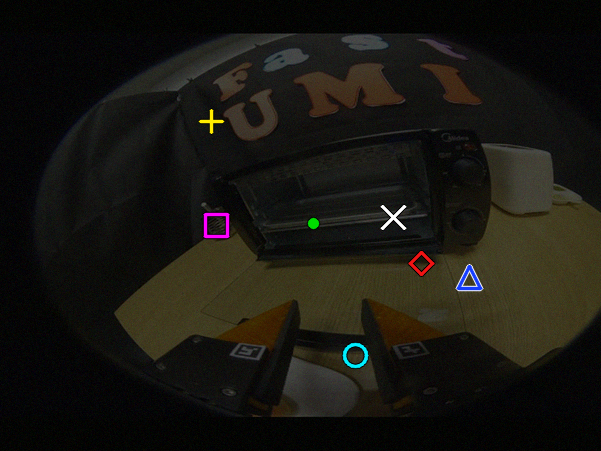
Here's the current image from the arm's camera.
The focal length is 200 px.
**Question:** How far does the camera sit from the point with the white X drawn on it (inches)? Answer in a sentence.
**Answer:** Looking through the camera, the point with the white X drawn on it is about 9.6 inches away.

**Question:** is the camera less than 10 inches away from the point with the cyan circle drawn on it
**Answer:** Yes

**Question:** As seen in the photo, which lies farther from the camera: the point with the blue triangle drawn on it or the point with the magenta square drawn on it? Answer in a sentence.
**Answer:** Measured from the camera, the farther of the point with the blue triangle drawn on it and the point with the magenta square drawn on it is the point with the magenta square drawn on it.

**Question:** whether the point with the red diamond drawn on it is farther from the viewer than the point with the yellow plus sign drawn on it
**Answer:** No

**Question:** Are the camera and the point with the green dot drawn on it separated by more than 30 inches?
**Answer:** No

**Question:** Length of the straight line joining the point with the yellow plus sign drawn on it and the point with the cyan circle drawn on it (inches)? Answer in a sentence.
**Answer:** The direct distance between the point with the yellow plus sign drawn on it and the point with the cyan circle drawn on it works out to 44.7 inches.

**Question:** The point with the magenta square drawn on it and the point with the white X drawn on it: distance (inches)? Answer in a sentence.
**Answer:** As the crow flies, the point with the magenta square drawn on it to the point with the white X drawn on it is 20.2 inches.

